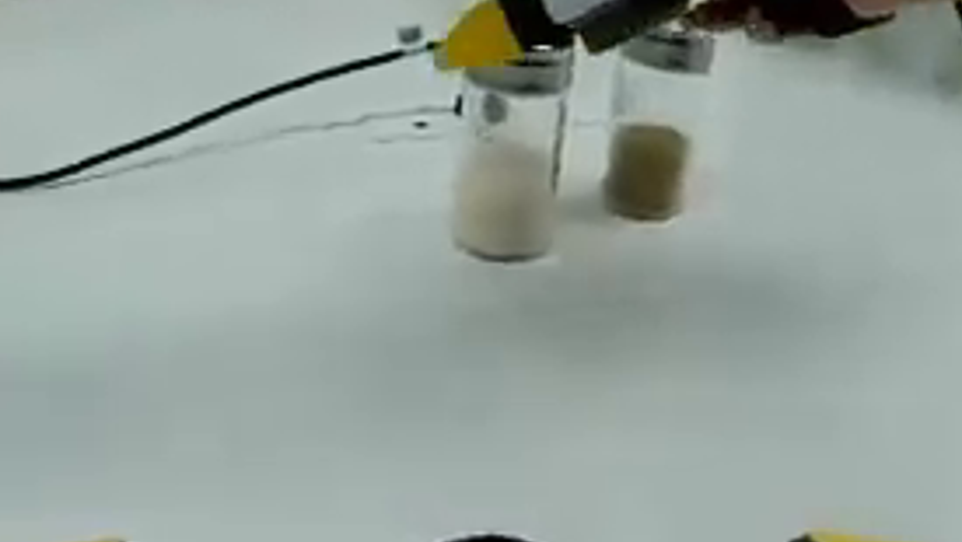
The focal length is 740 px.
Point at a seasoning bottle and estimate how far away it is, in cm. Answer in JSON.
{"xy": [662, 85], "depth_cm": 40.4}
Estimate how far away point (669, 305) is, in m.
0.377
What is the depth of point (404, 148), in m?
0.507
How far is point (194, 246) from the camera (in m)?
0.393
